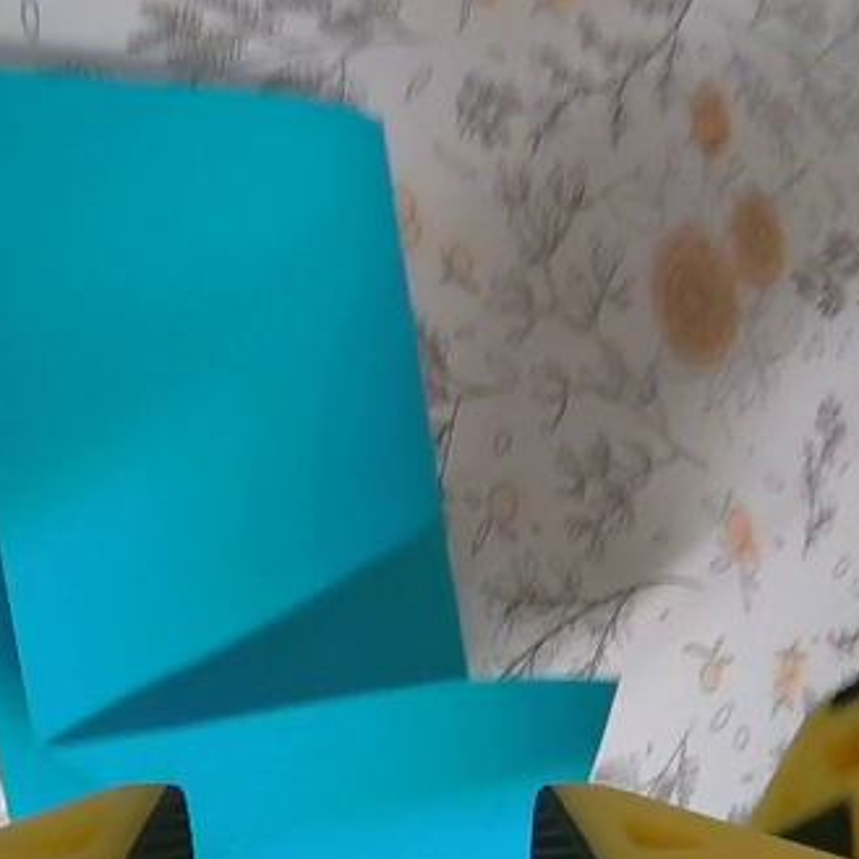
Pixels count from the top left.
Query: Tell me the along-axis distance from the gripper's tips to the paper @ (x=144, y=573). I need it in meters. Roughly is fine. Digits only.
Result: 0.07
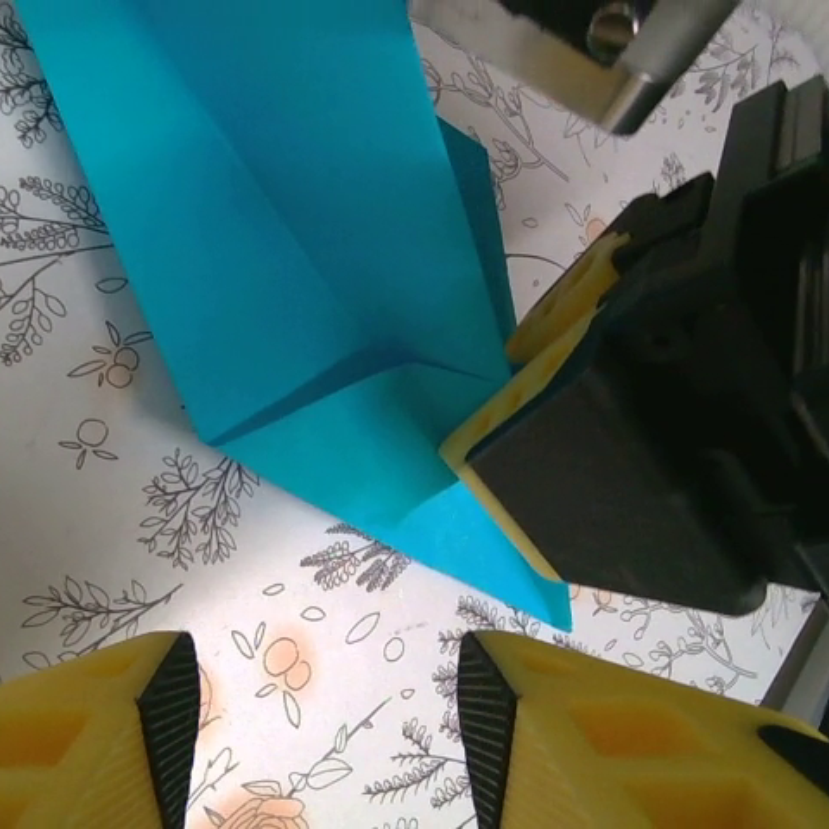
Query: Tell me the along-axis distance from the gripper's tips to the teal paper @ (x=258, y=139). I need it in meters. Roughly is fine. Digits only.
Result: 0.08
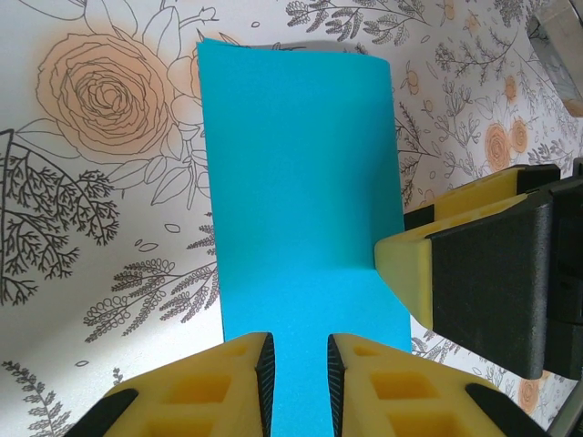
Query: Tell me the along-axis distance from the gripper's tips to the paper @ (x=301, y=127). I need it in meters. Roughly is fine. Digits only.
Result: 0.08
